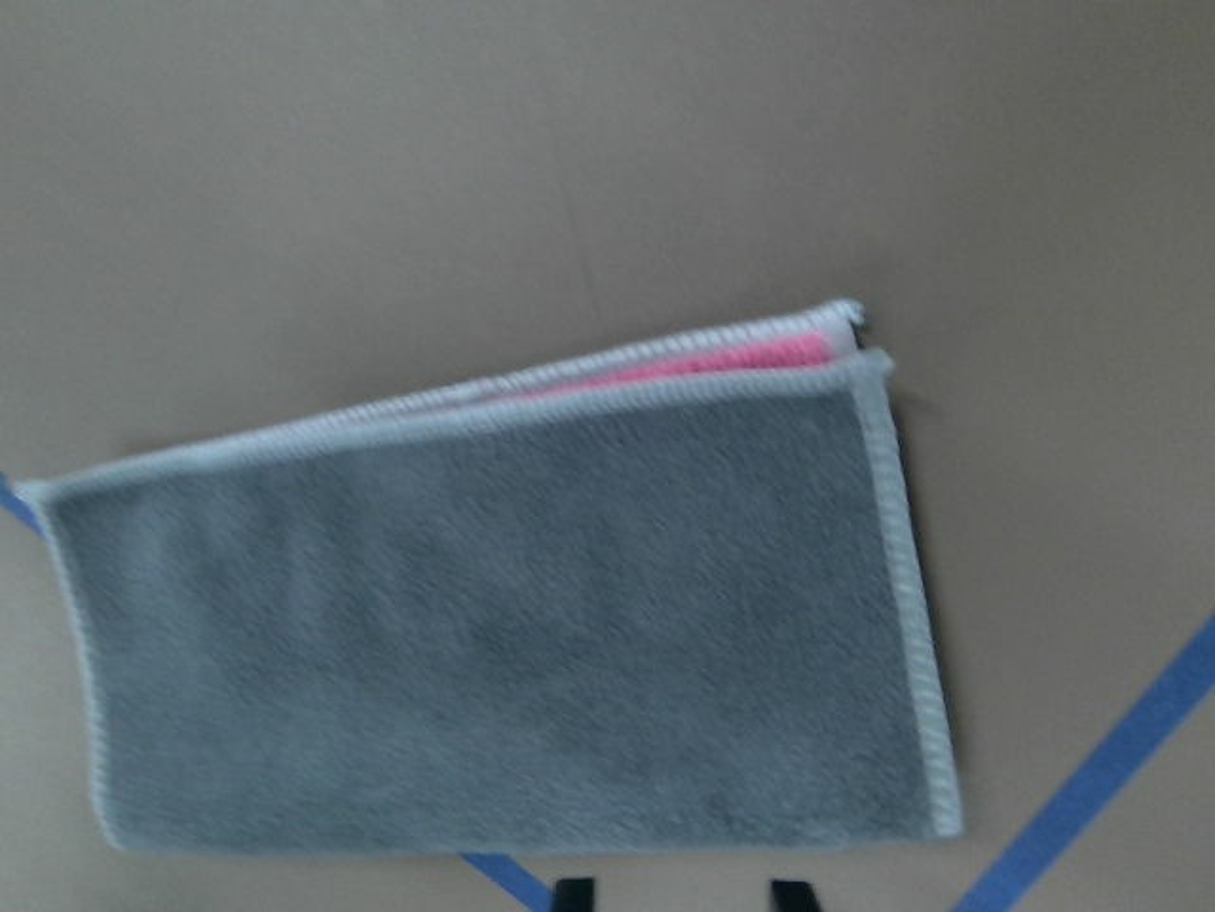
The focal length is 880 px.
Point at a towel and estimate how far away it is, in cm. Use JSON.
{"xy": [593, 603], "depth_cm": 22.0}
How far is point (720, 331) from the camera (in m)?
0.207
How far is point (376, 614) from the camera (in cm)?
23.7
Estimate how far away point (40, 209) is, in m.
0.256
